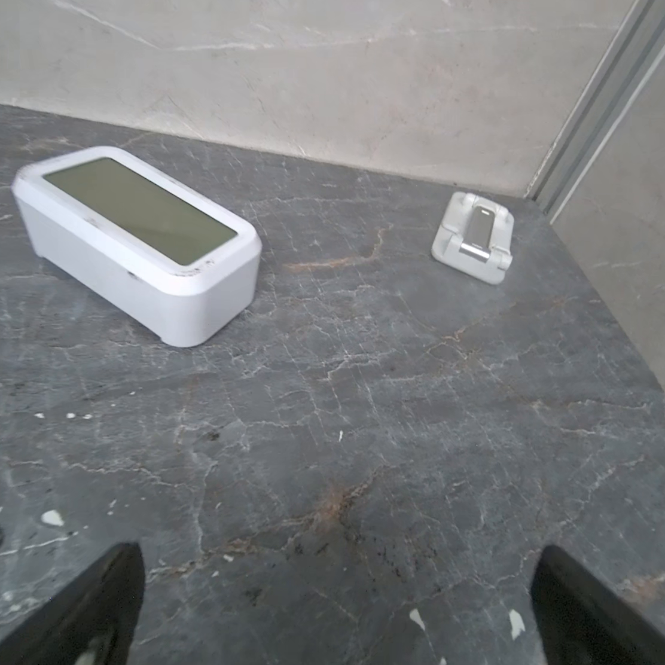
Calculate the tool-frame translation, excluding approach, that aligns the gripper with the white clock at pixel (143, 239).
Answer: 4.4 in left, 1.3 in up
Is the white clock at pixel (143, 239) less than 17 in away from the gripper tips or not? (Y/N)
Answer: Y
